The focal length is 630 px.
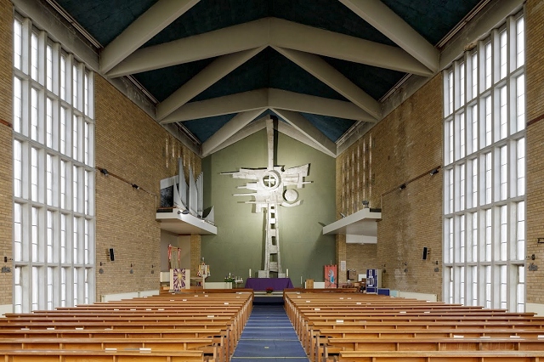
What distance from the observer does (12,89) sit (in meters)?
13.2

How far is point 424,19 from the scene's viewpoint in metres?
17.0

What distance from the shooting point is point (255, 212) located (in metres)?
32.9

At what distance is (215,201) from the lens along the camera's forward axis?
33.0 meters

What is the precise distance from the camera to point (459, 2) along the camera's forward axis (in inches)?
611

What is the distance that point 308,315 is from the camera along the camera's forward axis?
34.5 feet

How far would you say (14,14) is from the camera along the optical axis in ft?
44.1

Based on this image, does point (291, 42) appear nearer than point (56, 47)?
No

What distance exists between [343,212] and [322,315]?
803 inches

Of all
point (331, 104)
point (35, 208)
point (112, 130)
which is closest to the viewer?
point (35, 208)

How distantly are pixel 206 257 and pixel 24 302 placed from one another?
18.9 metres

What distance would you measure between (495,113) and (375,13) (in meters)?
4.26

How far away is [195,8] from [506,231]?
10468 mm

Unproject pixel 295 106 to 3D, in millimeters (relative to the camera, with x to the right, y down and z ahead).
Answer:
(957, -3044, 25625)

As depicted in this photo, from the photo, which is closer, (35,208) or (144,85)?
(35,208)

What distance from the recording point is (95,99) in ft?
57.8

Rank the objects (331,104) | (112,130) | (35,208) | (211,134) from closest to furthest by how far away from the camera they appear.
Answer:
(35,208), (112,130), (331,104), (211,134)

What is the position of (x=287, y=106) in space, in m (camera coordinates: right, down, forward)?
(0.65, -3.07, 25.86)

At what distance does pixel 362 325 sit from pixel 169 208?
15.9 metres

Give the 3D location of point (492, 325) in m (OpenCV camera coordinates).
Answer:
(3.14, 2.05, 8.91)

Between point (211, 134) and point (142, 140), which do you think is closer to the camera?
point (142, 140)

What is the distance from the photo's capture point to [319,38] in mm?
19312

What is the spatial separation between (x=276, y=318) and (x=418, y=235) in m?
5.11
